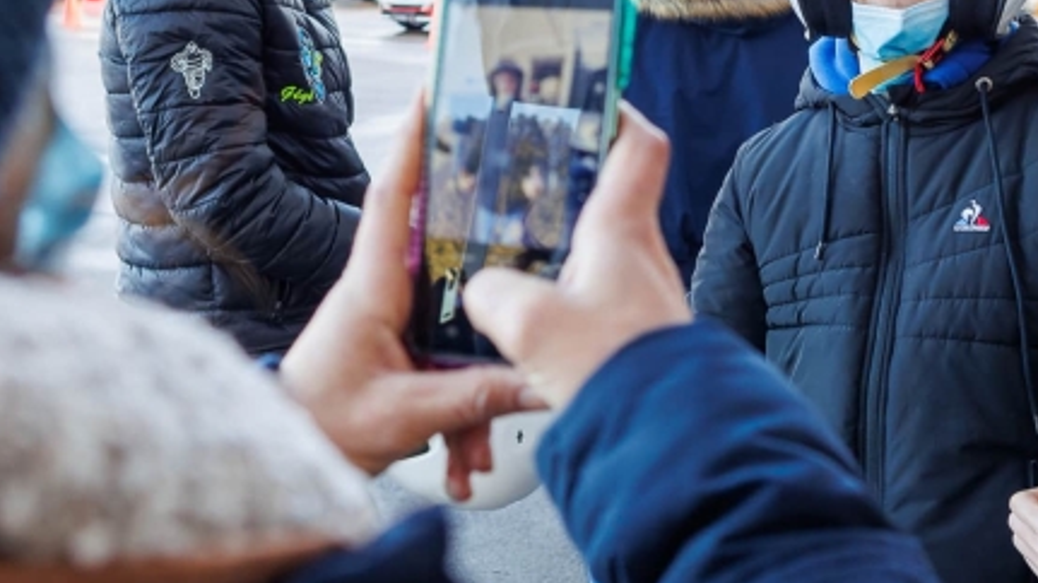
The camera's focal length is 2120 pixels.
I need to know which of the young man wearing helmet @ <974, 258> and the blue surgical face mask @ <56, 201> is farther from the camera. Answer: the young man wearing helmet
Could you check which is nearer to the camera, the spot at pixel <959, 511> or the spot at pixel <85, 444>? Answer: the spot at pixel <85, 444>
What's the camera depth reading for the spot at pixel <1031, 258>? Answer: 1.84 metres
In this picture, how far from the camera is the spot at pixel <957, 531>? Answer: 1.85 metres
